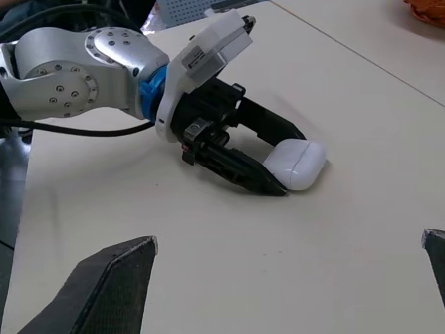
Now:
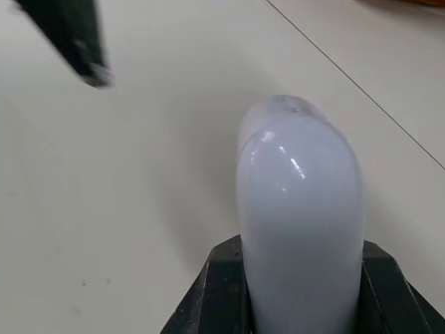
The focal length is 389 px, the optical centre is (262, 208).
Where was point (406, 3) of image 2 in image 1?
out of view
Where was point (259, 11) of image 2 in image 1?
[354, 63]
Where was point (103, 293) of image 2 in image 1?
[279, 258]
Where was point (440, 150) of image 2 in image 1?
out of view
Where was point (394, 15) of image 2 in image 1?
out of view
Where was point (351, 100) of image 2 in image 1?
[441, 117]
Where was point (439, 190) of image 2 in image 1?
out of view
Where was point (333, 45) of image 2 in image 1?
[420, 78]
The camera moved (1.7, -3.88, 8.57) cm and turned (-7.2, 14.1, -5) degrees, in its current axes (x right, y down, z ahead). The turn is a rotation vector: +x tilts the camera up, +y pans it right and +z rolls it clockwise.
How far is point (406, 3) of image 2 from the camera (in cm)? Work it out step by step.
Match in image 1: out of view, so can't triangulate
Depth ≈ 41.0 cm
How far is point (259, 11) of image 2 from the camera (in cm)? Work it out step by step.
Match in image 1: (354, 63)
Lens distortion: small
With the camera's turn undone = (354, 63) rotated by (7.2, -14.1, 5) degrees = (274, 15)
Disparity in x = 274 − 259 = 15 px
Pixels from centre = 274 − 262 = 12 px
Depth = (focal length × move right − pixels from centre × move ahead) ÷ disparity = (389 × 1.7 − 12 × 8.57) ÷ 15 = (661.3 − 102.84) ÷ 15 = 558.46 ÷ 15 = 37.2 cm
